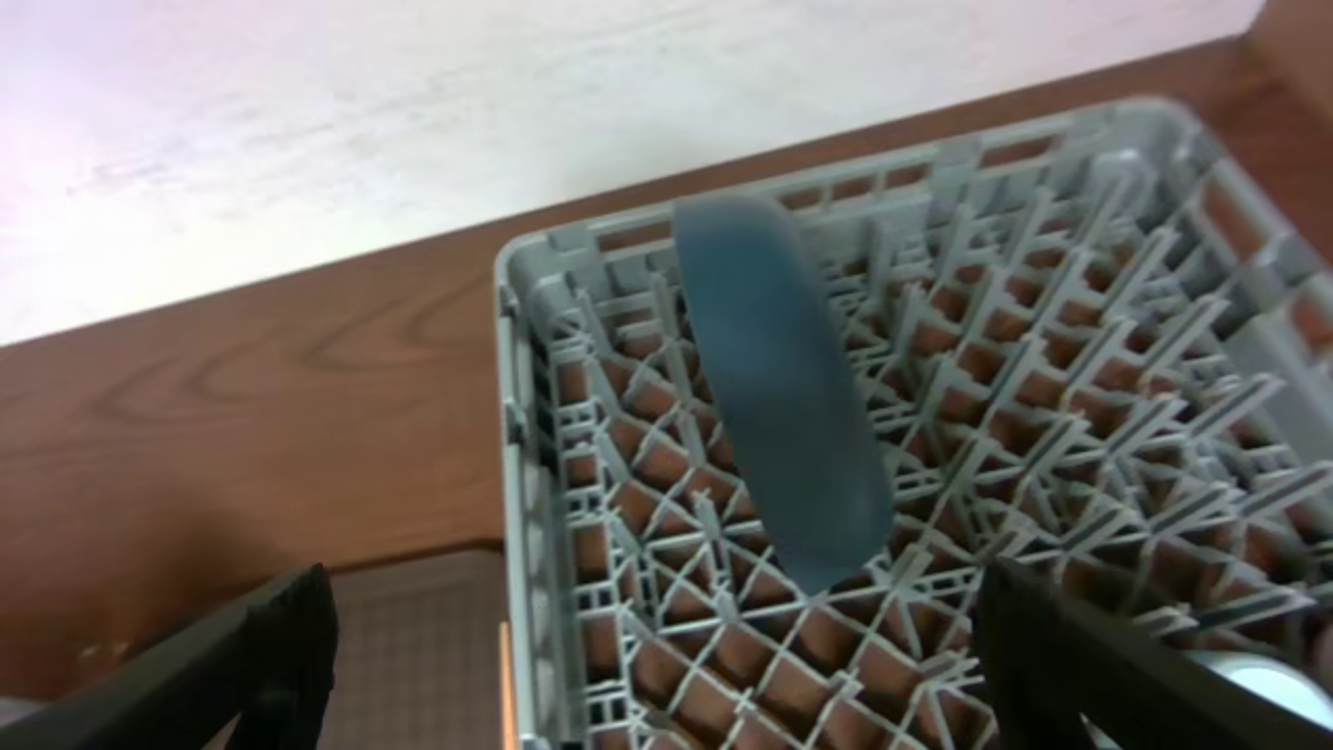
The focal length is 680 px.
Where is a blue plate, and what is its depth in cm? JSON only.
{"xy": [784, 396], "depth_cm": 24.2}
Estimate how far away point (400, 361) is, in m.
0.575
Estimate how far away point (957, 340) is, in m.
0.488
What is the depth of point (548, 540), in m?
0.420
